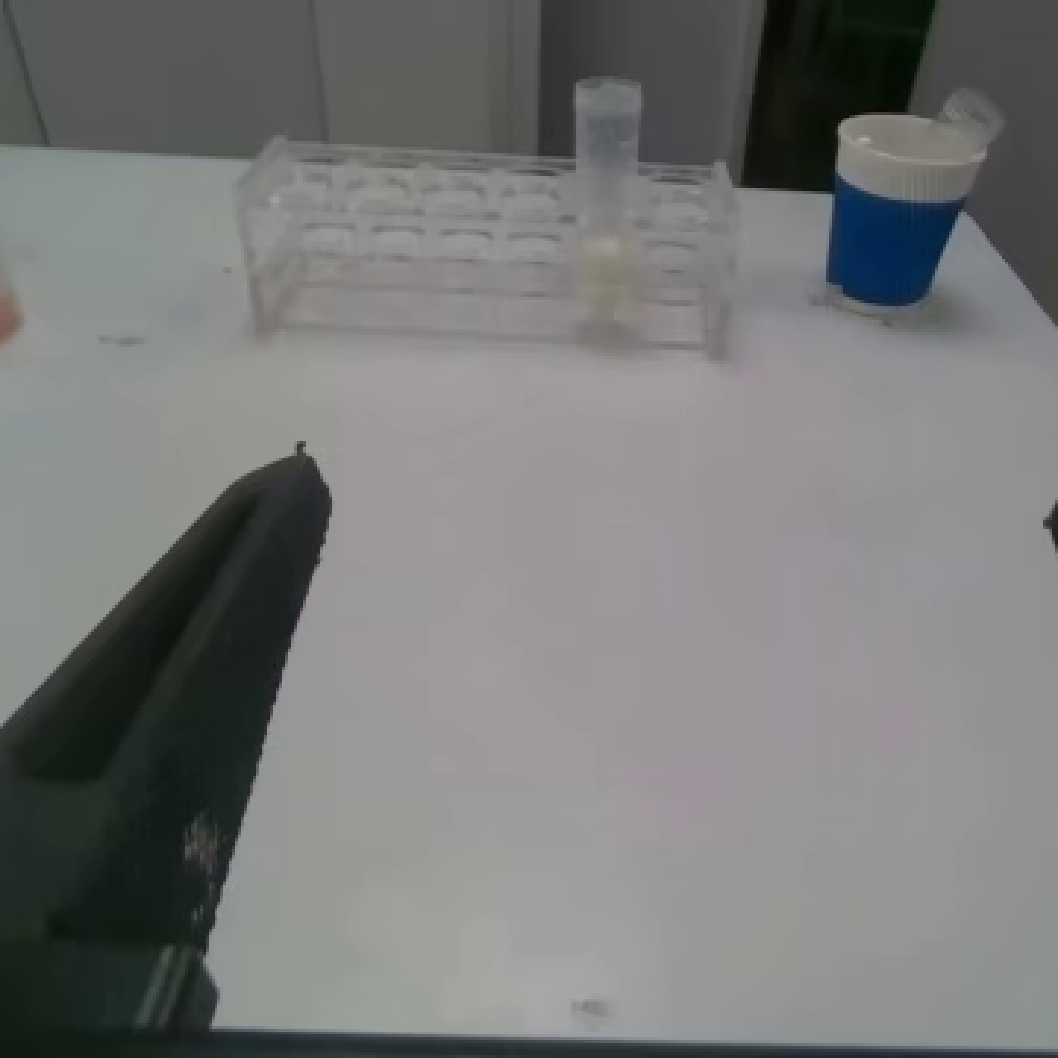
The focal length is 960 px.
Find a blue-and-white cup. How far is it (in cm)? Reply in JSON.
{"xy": [906, 163], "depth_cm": 47.9}
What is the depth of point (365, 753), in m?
0.294
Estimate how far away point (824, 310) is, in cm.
53.9
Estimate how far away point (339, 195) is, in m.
0.476
